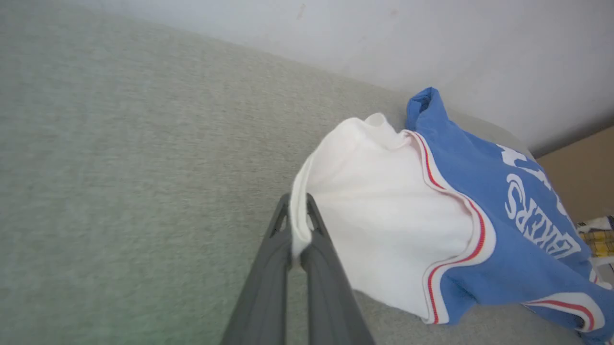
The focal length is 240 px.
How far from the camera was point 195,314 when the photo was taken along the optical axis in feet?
0.338

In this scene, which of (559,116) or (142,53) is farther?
(559,116)

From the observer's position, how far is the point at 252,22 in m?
0.316

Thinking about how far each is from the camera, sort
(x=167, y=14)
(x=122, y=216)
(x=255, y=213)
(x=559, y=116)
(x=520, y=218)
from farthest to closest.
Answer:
1. (x=559, y=116)
2. (x=167, y=14)
3. (x=520, y=218)
4. (x=255, y=213)
5. (x=122, y=216)

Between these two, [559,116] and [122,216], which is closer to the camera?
[122,216]

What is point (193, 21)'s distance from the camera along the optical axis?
0.304 metres

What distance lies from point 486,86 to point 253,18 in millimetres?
488

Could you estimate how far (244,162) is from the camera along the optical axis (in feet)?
0.500

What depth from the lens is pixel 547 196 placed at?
0.237 metres

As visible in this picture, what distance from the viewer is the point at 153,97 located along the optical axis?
0.494 feet

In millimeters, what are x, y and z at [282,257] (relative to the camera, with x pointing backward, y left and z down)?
(-71, 7, 27)

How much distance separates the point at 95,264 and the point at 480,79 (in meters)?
0.622

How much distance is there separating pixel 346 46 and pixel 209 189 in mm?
329

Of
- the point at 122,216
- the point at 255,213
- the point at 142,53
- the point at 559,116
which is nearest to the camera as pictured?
the point at 122,216

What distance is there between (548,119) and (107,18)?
98.8cm

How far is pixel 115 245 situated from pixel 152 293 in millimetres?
27

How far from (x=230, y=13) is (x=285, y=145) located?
0.775 ft

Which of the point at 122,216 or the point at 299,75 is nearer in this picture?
the point at 122,216

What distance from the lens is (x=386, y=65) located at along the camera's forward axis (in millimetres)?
410

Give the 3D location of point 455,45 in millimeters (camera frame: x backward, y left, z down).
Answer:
(-386, -251, -205)

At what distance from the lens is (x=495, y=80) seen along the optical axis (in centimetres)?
47.6

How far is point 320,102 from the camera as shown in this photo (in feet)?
0.751

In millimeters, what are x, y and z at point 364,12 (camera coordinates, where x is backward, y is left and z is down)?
(-320, -81, -214)
